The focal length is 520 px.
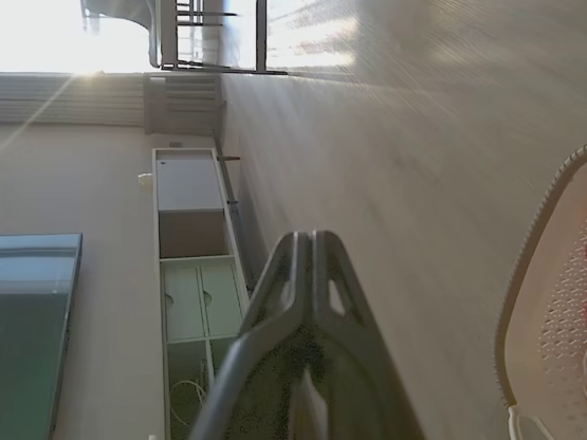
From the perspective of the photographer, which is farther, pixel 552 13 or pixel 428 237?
pixel 428 237

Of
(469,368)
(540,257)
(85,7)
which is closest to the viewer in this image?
(540,257)

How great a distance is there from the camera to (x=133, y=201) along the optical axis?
3364 mm

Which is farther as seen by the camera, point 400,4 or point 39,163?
point 39,163

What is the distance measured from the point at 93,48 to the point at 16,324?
217.1cm

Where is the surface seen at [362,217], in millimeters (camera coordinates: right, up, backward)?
(169, 8, -1276)

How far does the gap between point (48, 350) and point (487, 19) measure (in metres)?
2.313

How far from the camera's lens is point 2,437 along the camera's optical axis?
2086mm

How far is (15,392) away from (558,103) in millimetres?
2328

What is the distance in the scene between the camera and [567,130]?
0.609 meters

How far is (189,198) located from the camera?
8.521ft

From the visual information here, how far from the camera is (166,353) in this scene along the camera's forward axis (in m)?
1.935

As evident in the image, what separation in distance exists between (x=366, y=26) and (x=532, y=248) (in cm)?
84.2

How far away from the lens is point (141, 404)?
2295 mm

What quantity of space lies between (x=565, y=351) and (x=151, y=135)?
373.7 cm

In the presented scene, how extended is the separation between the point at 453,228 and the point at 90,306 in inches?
88.73

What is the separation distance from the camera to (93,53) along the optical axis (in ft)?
12.419

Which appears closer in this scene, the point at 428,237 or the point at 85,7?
the point at 428,237

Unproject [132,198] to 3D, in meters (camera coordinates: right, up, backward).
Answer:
(-1.026, 0.144, -3.379)

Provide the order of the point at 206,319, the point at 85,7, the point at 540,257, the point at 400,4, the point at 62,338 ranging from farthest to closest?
1. the point at 85,7
2. the point at 62,338
3. the point at 206,319
4. the point at 400,4
5. the point at 540,257

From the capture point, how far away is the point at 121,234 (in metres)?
3.114

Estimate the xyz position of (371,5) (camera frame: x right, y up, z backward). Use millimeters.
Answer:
(179, 485, -1135)

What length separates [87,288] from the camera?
278.2 centimetres
